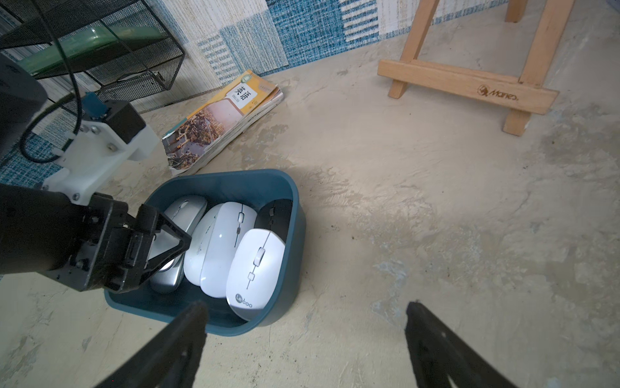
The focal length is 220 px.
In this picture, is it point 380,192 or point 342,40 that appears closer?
point 380,192

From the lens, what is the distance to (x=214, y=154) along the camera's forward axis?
427 millimetres

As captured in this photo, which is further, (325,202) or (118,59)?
(118,59)

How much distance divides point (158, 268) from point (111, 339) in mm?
182

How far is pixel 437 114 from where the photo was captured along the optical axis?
0.310m

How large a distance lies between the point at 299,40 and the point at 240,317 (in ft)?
1.697

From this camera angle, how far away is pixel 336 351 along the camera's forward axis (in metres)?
0.214

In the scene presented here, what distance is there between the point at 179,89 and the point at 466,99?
2.256ft

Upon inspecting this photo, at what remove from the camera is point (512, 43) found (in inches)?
13.02

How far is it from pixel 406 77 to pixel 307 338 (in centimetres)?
32.0

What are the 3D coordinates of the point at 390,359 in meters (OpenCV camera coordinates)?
(0.071, 0.138, 0.198)

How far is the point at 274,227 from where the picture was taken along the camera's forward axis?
267 mm

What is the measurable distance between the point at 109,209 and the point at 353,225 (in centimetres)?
24.0

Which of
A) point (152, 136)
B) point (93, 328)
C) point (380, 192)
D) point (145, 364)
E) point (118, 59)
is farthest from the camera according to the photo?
point (118, 59)

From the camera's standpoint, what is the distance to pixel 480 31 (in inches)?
14.34

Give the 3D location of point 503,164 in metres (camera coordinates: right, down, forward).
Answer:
(0.216, -0.030, 0.248)

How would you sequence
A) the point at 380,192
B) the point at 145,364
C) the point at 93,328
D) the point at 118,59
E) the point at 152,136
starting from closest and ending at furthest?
the point at 145,364
the point at 152,136
the point at 380,192
the point at 93,328
the point at 118,59

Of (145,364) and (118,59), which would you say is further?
(118,59)

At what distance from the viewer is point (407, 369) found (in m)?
0.191

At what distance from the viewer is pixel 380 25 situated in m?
0.454

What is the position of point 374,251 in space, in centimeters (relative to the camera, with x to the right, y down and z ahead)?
(7.2, 6.0, 24.7)

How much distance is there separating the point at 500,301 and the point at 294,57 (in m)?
0.548

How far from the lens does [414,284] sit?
0.220 m
